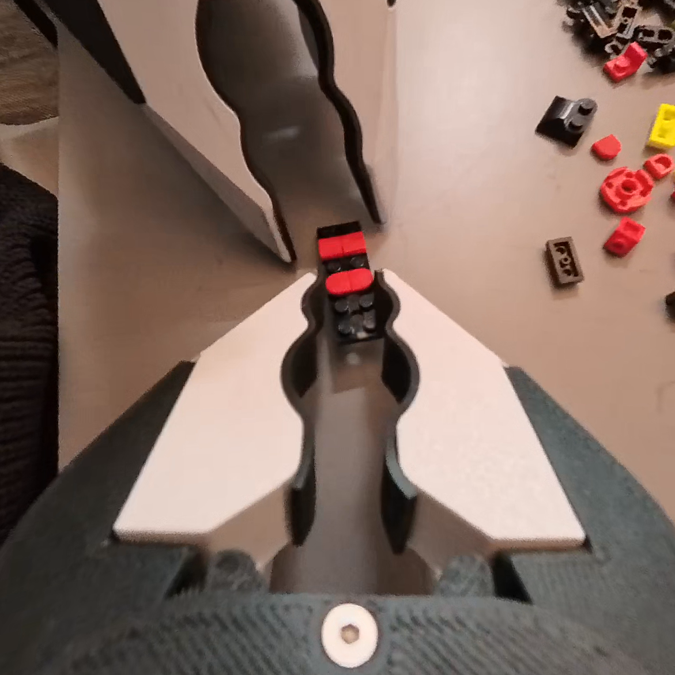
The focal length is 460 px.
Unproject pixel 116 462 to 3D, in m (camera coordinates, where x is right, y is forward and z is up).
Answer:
(-0.035, 0.076, -0.020)

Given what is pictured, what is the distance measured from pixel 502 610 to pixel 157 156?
0.20m

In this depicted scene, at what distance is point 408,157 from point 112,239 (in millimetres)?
120

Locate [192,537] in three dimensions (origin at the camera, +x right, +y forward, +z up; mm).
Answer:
(-20, 65, -27)

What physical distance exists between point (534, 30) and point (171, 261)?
6.77 inches

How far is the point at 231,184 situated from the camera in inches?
5.63

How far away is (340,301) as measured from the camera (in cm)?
15.3

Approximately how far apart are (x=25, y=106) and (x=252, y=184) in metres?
1.33

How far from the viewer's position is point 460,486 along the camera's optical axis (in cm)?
7.1

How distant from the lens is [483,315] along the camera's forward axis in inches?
6.17

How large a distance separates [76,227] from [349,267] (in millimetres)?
113

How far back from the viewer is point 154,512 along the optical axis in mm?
68

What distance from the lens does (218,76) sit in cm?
19.5

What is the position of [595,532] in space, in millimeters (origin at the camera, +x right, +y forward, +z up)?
(36, 64, -27)

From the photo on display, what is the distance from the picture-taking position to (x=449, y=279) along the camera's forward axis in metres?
0.16

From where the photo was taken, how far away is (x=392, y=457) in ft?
0.25

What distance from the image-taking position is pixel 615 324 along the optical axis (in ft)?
0.49

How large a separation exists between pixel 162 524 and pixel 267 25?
21.0 centimetres
